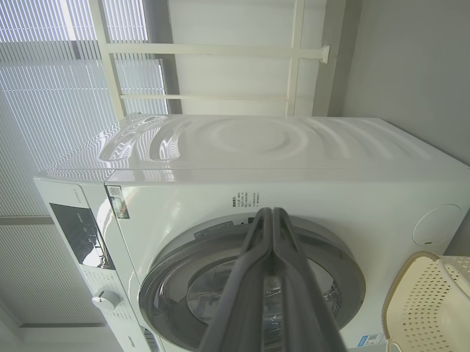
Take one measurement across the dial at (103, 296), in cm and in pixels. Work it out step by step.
Actual size ≈ 5.5 cm
Edges: (96, 292), (116, 306)
Size in pixels = √((116 − 96)² + (306 − 292)²) = 24 px
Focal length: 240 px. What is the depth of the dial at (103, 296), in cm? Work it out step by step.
Distance = focal length × actual size / size in pixels = 240 × 5.5 / 24 = 55.0 cm
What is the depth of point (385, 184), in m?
0.429
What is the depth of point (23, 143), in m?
1.421
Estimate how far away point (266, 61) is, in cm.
123.7
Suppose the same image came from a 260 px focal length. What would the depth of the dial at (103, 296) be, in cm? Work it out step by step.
Distance = focal length × actual size / size in pixels = 260 × 5.5 / 24 = 59.6 cm
